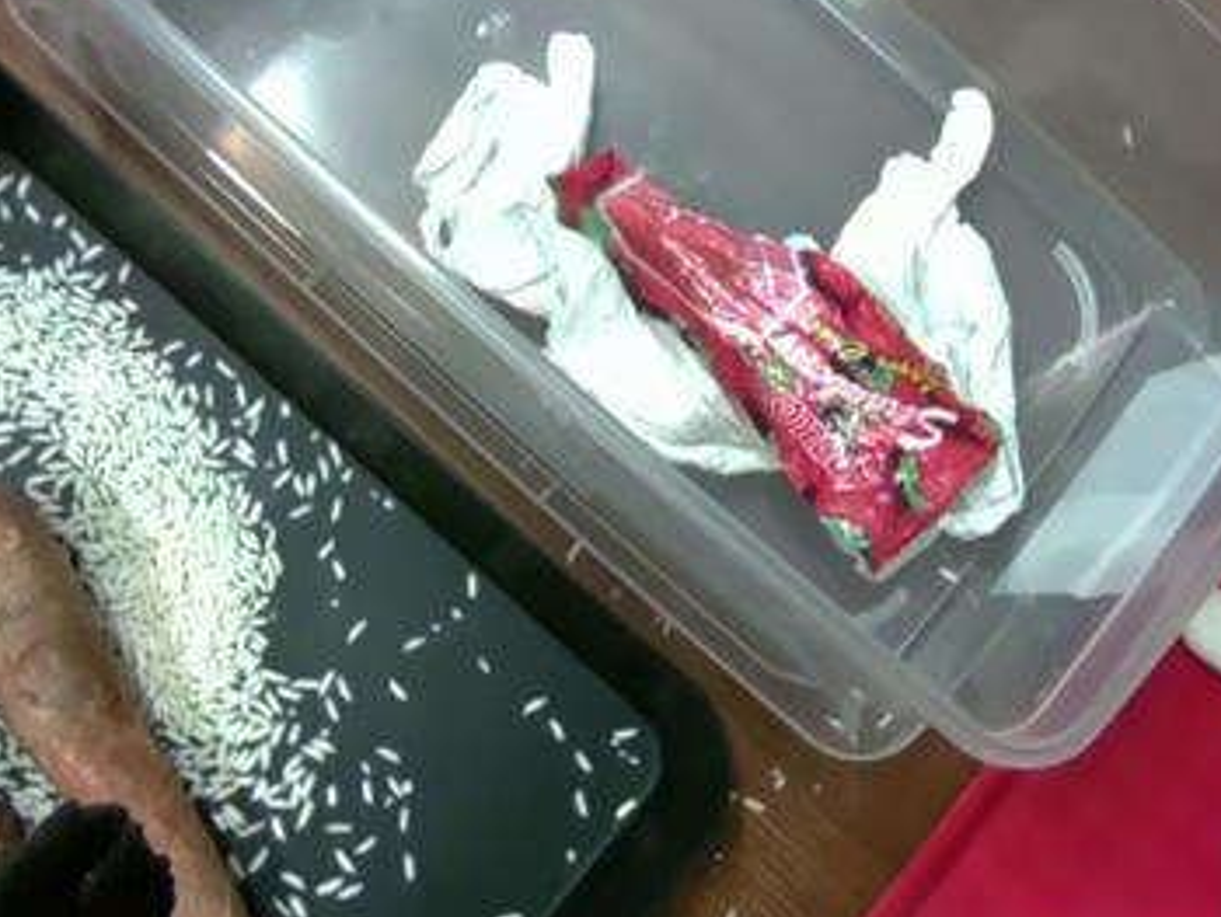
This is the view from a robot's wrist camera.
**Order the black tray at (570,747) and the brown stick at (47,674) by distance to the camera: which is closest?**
It looks like the brown stick is nearer.

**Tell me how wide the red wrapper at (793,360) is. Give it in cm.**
4.7 centimeters wide.

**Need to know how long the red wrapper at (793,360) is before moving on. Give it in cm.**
It measures roughly 13.0 centimeters.

